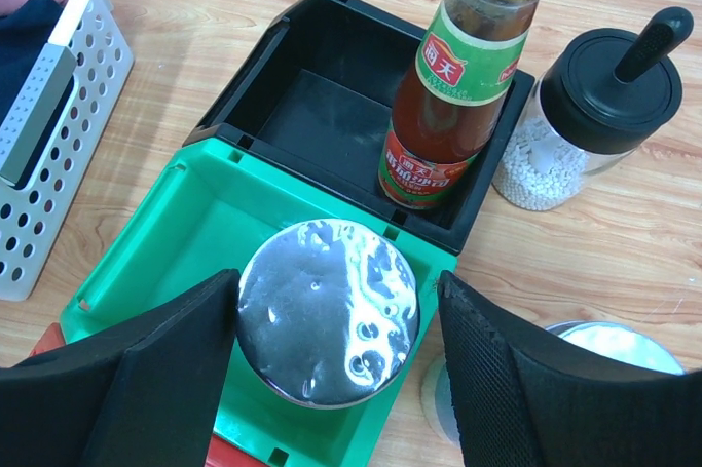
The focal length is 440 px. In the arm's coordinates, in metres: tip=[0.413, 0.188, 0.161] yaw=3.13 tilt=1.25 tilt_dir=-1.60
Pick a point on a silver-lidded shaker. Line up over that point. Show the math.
Silver-lidded shaker: at (328, 319)
Where the gripper would land: (335, 282)
Offset right in the picture ≈ -0.001 m
Offset up in the picture ≈ -0.016 m
Picture right, in the arm's axes = (cos(yaw), sin(yaw)) = (cos(3.13), sin(3.13)) = (-1.000, 0.012)
Picture up, in the arm's axes = (-sin(yaw), cos(yaw)) = (-0.012, -1.000)
Move = offset right · picture right + offset up · picture up = -0.001 · (-1.000, 0.012) + (-0.016) · (-0.012, -1.000) = (0.001, 0.016) m
New position = tip + move = (0.413, 0.188) + (0.001, 0.016) = (0.414, 0.204) m
Length of the move = √(0.001² + 0.016²) = 0.016 m
Lined up before the move (within 0.02 m)? 0.016 < 0.02, so yes
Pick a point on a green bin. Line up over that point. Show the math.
Green bin: at (179, 227)
Where the gripper would land: (335, 282)
Offset right in the picture ≈ -0.097 m
Offset up in the picture ≈ 0.063 m
Picture right, in the arm's axes = (cos(yaw), sin(yaw)) = (cos(3.13), sin(3.13)) = (-1.000, 0.012)
Picture up, in the arm's axes = (-sin(yaw), cos(yaw)) = (-0.012, -1.000)
Move = offset right · picture right + offset up · picture up = -0.097 · (-1.000, 0.012) + 0.063 · (-0.012, -1.000) = (0.096, -0.064) m
New position = tip + move = (0.413, 0.188) + (0.096, -0.064) = (0.509, 0.124) m
Length of the move = √(0.096² + (-0.064)²) = 0.115 m
Lined up before the move (within 0.02 m)? 0.115 ≥ 0.02, so no
